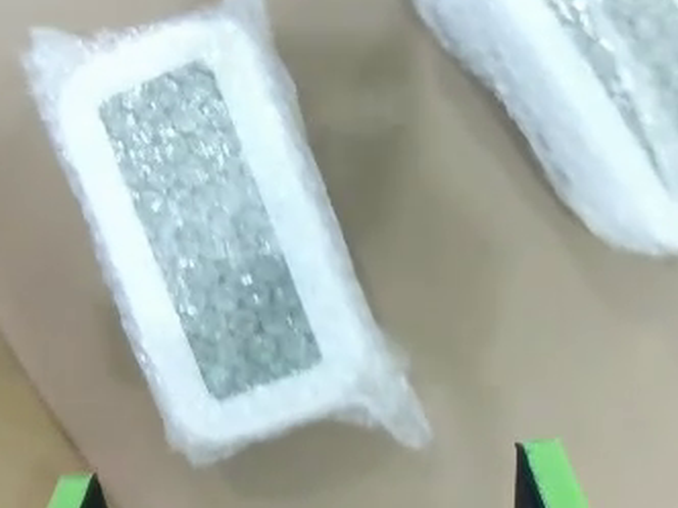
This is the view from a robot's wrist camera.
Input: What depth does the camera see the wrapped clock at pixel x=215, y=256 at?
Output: 242 mm.
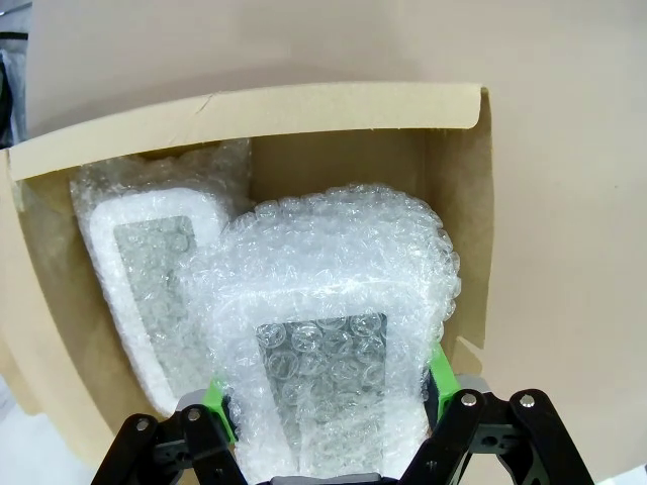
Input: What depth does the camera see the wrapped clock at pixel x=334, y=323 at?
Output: 104 mm.
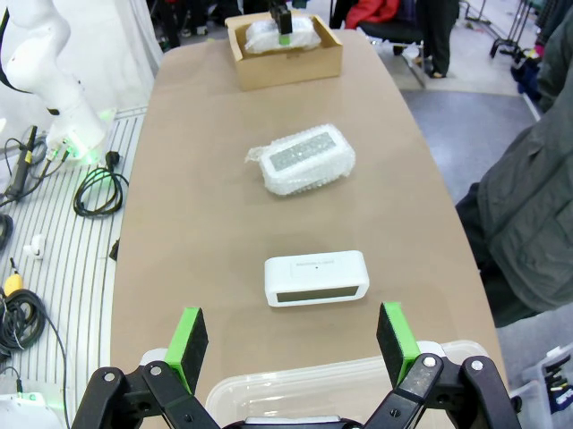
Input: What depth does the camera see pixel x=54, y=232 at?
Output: 692 mm.
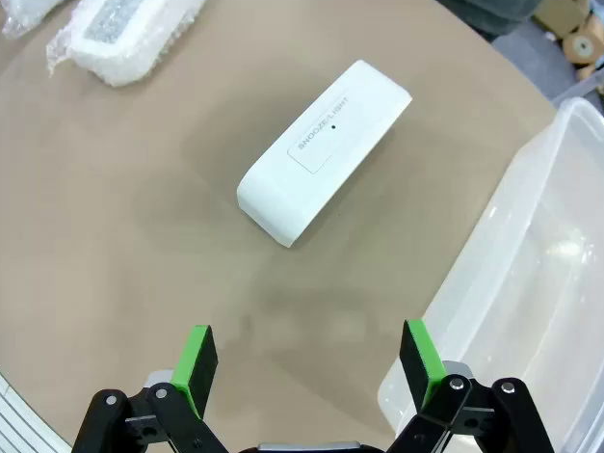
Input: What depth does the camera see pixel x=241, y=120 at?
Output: 278 mm.
